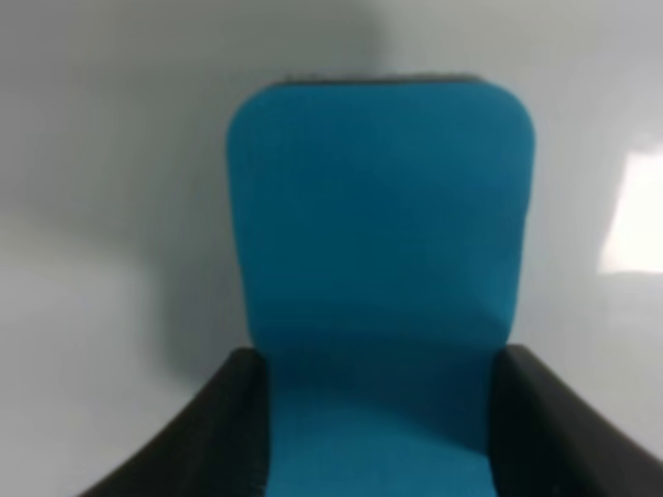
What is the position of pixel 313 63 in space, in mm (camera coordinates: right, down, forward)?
(-5, -39, 130)

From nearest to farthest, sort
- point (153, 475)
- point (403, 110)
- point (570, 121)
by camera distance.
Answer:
1. point (153, 475)
2. point (403, 110)
3. point (570, 121)

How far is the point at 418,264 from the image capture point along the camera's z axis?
0.383 feet

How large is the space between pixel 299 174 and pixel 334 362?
0.04 m

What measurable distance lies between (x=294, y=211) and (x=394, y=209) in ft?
0.06

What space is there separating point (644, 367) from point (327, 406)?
0.09 m

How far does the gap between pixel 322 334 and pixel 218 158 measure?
46mm

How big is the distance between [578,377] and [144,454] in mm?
114

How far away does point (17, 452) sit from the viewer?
16.2 centimetres

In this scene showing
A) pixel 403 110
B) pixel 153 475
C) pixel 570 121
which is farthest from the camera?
pixel 570 121

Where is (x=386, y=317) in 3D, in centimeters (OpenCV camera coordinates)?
(1.0, 1.2, 12.0)

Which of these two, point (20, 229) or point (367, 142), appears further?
point (20, 229)

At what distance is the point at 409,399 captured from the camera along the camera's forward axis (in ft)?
0.41

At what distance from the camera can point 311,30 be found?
0.420 ft

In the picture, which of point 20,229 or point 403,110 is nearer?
point 403,110

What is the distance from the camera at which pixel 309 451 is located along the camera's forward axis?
129 millimetres

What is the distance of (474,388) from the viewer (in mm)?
124

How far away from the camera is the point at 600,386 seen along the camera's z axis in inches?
6.32

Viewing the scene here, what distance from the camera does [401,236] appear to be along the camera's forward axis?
0.12m

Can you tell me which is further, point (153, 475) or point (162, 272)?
point (162, 272)

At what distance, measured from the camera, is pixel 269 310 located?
0.392ft

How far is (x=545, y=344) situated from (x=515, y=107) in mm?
69

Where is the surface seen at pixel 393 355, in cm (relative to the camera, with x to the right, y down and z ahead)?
(1.1, 2.0, 12.3)
